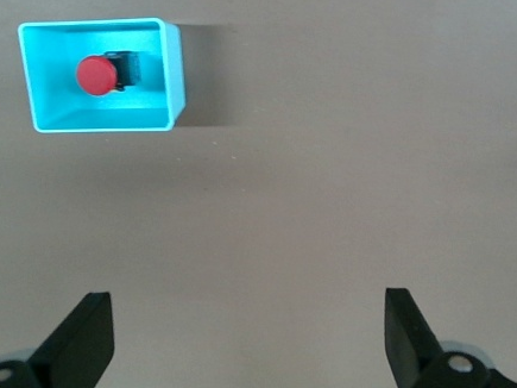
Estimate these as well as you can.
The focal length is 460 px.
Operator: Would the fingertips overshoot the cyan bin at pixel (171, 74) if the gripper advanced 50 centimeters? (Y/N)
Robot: Y
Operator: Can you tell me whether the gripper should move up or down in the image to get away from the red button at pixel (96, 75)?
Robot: Down
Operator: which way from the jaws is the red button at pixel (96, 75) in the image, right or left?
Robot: Left
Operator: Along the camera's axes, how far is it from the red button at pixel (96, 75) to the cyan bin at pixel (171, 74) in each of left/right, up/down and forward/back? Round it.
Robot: Right 7 centimeters, up 0 centimeters, forward 2 centimeters
